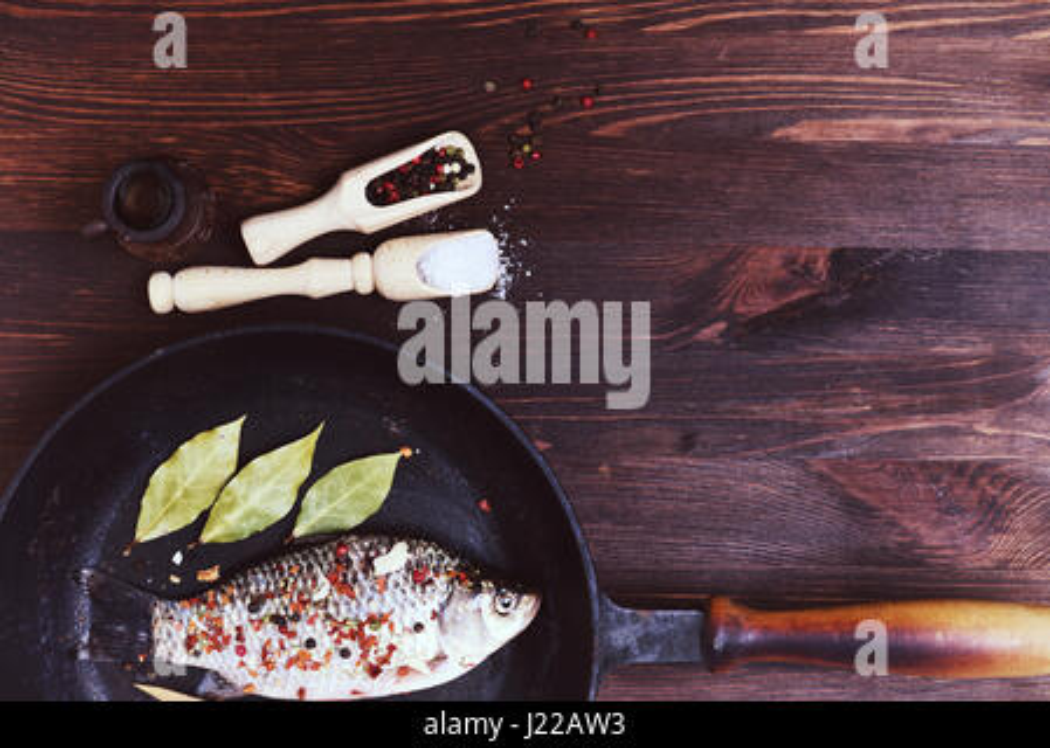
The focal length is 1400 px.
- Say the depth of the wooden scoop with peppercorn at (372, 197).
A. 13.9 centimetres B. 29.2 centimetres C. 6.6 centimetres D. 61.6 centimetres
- D.
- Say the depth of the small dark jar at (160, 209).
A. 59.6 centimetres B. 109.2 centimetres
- A.
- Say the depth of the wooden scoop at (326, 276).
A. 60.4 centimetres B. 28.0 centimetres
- A.
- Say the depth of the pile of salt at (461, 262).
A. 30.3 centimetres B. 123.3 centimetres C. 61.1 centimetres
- C.
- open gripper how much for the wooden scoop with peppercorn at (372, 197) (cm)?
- 2.8 centimetres.
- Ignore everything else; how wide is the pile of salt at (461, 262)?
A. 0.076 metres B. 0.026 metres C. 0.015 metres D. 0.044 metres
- B.
